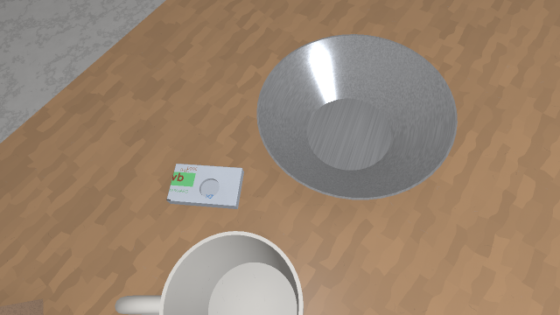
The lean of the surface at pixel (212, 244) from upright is 1°.
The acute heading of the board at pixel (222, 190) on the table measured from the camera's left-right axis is 6°.
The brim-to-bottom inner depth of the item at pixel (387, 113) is 42 mm.
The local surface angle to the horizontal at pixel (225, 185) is 0°.
